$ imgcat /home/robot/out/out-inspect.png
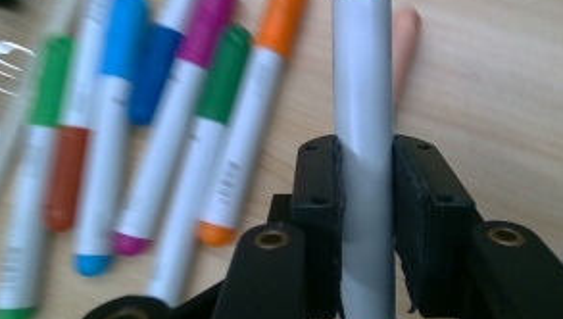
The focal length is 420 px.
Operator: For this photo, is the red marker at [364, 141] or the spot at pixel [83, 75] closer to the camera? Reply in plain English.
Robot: Of the red marker at [364, 141] and the spot at pixel [83, 75], the lower depth value goes to the red marker at [364, 141].
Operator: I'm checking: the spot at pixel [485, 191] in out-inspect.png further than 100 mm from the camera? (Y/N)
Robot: Y.
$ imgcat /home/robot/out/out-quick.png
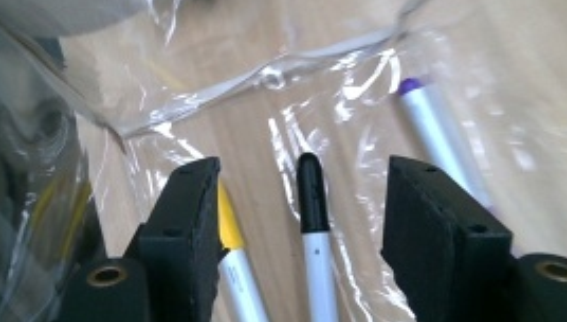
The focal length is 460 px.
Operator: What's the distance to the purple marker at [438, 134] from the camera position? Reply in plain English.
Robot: The distance between the lens and the purple marker at [438, 134] is 277 mm.
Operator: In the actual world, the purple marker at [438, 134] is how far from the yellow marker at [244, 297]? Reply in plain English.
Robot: The purple marker at [438, 134] and the yellow marker at [244, 297] are 148 mm apart.
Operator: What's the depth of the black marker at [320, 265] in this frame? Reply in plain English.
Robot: Relative to the camera, the black marker at [320, 265] sits at a depth of 255 mm.
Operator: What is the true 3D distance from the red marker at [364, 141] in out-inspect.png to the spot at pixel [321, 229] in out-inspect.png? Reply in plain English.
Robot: Taking depth into account, the red marker at [364, 141] in out-inspect.png and the spot at pixel [321, 229] in out-inspect.png are 33 mm apart.
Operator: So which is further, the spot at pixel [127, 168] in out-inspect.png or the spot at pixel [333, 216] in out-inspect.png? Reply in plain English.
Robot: Comparing the spot at pixel [333, 216] in out-inspect.png and the spot at pixel [127, 168] in out-inspect.png, the more distant object is the spot at pixel [127, 168] in out-inspect.png.
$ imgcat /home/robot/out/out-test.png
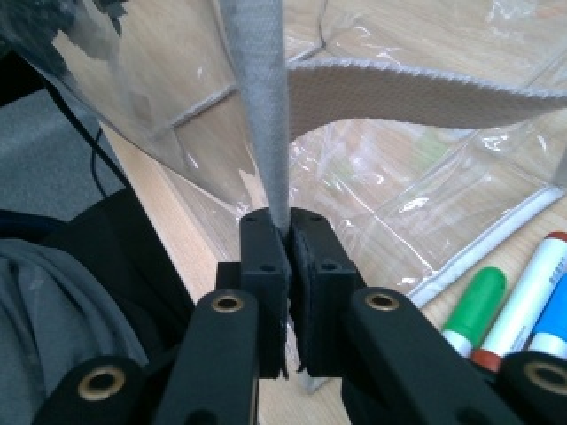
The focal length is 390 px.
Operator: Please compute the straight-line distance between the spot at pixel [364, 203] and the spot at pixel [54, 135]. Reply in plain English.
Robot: The straight-line distance between the spot at pixel [364, 203] and the spot at pixel [54, 135] is 1531 mm.
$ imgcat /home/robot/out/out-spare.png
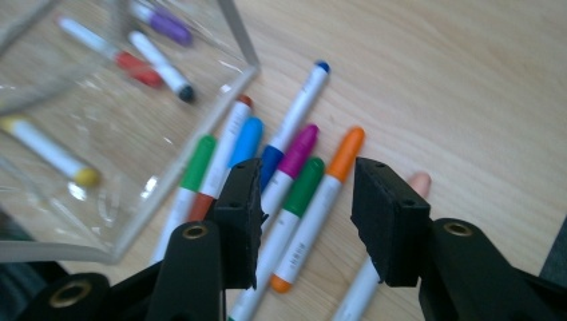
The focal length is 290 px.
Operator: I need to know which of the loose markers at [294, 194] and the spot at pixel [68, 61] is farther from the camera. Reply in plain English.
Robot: Comparing the spot at pixel [68, 61] and the loose markers at [294, 194], the more distant object is the spot at pixel [68, 61].
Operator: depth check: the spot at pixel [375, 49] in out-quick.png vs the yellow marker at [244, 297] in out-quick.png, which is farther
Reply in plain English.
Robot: When the spot at pixel [375, 49] in out-quick.png and the yellow marker at [244, 297] in out-quick.png are compared by camera distance, the farther is the spot at pixel [375, 49] in out-quick.png.
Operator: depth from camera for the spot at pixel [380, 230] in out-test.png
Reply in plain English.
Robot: The image puts the spot at pixel [380, 230] in out-test.png at a depth of 252 mm.
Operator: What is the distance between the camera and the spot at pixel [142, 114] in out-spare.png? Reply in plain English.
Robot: From where the picture was taken, the spot at pixel [142, 114] in out-spare.png is about 259 mm away.
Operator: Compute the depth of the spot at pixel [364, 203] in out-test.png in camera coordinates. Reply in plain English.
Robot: The spot at pixel [364, 203] in out-test.png is at a depth of 266 mm.
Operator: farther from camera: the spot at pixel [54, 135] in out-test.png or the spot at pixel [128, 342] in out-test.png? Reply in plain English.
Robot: Comparing how far the spot at pixel [54, 135] in out-test.png and the spot at pixel [128, 342] in out-test.png are from the camera, the farther is the spot at pixel [54, 135] in out-test.png.
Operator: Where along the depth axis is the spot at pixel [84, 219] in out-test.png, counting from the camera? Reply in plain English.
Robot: The distance from the camera to the spot at pixel [84, 219] in out-test.png is 379 mm.
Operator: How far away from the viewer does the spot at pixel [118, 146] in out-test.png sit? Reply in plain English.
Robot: The distance from the camera to the spot at pixel [118, 146] in out-test.png is 329 mm.
